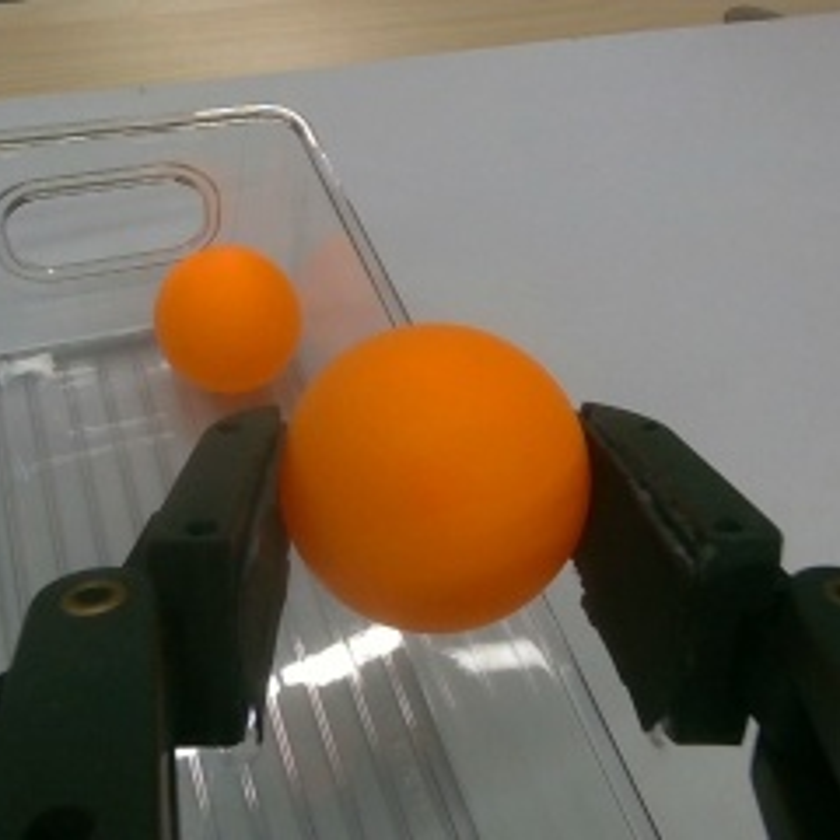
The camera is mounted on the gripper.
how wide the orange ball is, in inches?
The breadth of the orange ball is about 1.4 inches.
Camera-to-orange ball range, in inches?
The orange ball is at a depth of 2.9 inches.
